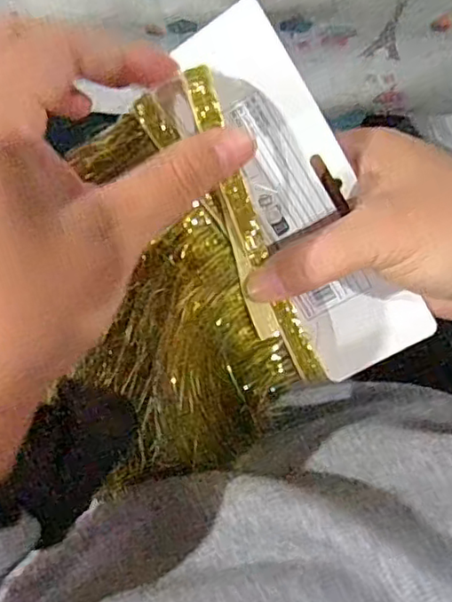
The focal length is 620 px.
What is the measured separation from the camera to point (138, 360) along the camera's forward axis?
259 mm

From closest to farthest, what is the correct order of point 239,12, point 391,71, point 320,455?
point 239,12, point 320,455, point 391,71

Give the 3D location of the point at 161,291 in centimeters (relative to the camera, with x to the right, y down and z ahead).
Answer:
(-2.7, -0.4, 25.4)

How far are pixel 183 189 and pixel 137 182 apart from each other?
16 millimetres

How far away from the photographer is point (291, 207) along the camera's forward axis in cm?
26.4

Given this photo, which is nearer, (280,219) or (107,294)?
(107,294)

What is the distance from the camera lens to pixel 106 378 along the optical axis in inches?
10.00

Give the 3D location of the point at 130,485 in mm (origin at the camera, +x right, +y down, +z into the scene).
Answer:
(-42, 81, 268)

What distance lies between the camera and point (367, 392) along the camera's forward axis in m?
0.359

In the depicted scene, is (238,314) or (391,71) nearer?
(238,314)

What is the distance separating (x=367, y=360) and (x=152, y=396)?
0.333ft

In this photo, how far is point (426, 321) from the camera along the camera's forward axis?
28.0 centimetres

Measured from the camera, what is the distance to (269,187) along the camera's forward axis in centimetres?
26.0

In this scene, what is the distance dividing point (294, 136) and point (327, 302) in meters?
0.077

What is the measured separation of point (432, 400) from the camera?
1.090 ft

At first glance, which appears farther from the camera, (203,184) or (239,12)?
(239,12)

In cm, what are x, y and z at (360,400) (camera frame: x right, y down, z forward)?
(7.7, 5.7, 35.3)

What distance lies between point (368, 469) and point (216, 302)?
0.095m

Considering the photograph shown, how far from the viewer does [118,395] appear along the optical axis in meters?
0.258

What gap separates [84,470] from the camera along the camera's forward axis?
25.4 centimetres

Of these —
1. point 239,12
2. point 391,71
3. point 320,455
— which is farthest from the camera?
point 391,71

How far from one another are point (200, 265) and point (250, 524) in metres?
0.104

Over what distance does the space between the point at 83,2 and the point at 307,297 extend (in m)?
0.246
